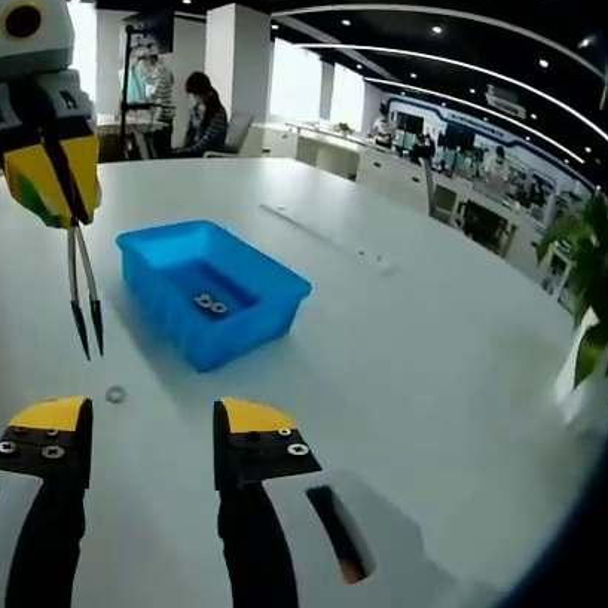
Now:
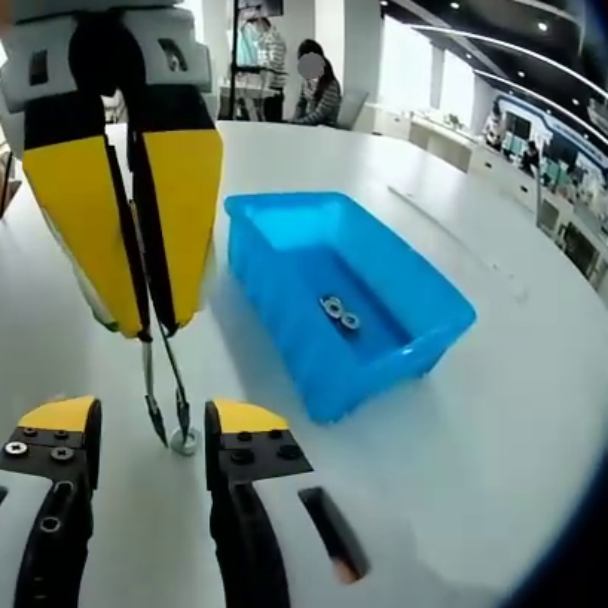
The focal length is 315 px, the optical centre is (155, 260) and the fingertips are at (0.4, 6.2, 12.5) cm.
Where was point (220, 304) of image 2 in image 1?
[122, 311]
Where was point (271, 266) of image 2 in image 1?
[154, 280]
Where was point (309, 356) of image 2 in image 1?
[188, 333]
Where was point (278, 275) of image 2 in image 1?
[160, 285]
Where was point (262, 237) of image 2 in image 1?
[146, 261]
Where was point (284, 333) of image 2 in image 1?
[168, 322]
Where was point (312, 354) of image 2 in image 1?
[190, 332]
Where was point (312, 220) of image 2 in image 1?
[184, 243]
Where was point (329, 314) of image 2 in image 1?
[200, 305]
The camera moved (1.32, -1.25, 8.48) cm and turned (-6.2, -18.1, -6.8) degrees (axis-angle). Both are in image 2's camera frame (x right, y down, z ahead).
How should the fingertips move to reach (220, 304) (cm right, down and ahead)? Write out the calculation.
In image 1: (122, 311)
Lens distortion: small
Corrected for the turn = (122, 311) rotated by (6.2, 18.1, 6.8) degrees = (218, 278)
Shift in y = 278 - 304 = -26 px
Pixels from centre = 278 - 260 = 18 px
Depth = (focal length · move down - pixels from centre · move ahead) / shift = (315 · (-1.25) - 18 · 8.48) / (-26) = (-393.75 - 152.64) / (-26) = -546.39 / (-26) = 21.0 cm
Right of the camera ≈ 4.5 cm
Down from the camera ≈ 3.0 cm
Offset = (right, down, depth) - fingertips = (4.5, 3.0, 21.0) - (0.4, 6.2, 12.5) = (4.1, -3.2, 8.5) cm
Between the fingers? no
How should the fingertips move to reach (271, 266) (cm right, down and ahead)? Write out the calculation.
In image 1: (154, 280)
Lens distortion: too large to triangulate
Depth ≈ 17.1 cm
Right of the camera ≈ 6.6 cm
Down from the camera ≈ 0.4 cm
Offset = (right, down, depth) - fingertips = (6.6, 0.4, 17.1) - (0.4, 6.2, 12.5) = (6.2, -5.8, 4.6) cm
Between the fingers? no
